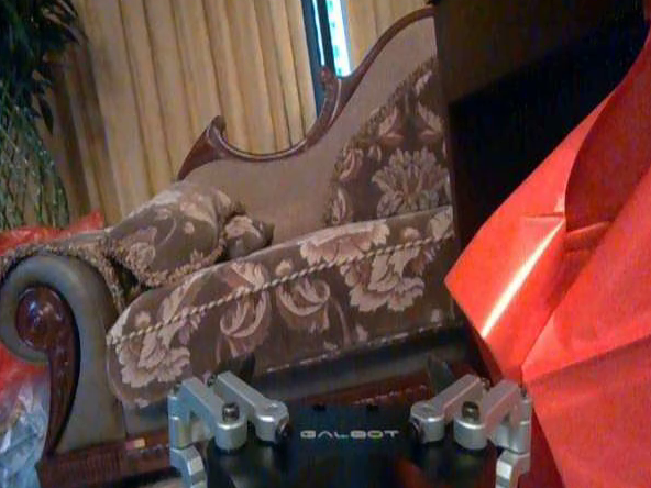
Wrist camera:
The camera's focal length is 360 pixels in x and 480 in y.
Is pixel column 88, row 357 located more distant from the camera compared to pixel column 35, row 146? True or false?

false

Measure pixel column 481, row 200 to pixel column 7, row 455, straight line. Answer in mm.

1349 millimeters

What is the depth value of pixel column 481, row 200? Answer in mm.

531 millimeters

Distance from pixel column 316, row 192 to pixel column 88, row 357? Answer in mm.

1041 millimeters

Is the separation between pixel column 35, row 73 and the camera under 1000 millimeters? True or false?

false

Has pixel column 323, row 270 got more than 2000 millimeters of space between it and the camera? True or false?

false

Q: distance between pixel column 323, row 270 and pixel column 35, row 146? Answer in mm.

1718 millimeters

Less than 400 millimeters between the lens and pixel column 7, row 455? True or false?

false

